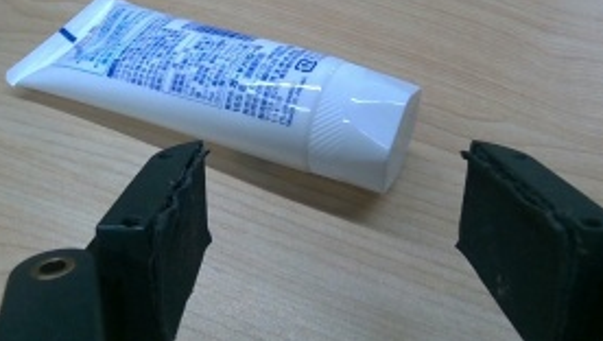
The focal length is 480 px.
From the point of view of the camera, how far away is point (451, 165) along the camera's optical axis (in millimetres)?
174

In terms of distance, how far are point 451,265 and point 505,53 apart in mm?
106

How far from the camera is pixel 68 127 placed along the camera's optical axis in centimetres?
18.1

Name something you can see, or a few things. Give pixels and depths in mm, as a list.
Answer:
- tube (215, 84): 153 mm

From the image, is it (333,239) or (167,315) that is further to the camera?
(333,239)

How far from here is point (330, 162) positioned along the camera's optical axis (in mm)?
147

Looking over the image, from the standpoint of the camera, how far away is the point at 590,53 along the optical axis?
206 mm

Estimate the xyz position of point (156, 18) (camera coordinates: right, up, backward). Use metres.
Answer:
(-0.057, 0.060, -0.182)

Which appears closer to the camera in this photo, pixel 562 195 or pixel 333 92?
pixel 562 195

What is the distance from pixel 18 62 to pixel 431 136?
16.8cm

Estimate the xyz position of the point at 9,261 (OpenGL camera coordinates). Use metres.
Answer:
(-0.093, -0.029, -0.152)

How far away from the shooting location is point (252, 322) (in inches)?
5.60

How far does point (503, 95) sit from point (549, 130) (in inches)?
0.88

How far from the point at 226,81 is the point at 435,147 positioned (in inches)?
3.19

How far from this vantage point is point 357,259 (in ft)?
0.50

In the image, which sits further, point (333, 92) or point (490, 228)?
point (333, 92)

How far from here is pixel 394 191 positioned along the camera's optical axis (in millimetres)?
167

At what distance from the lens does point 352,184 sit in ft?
0.50
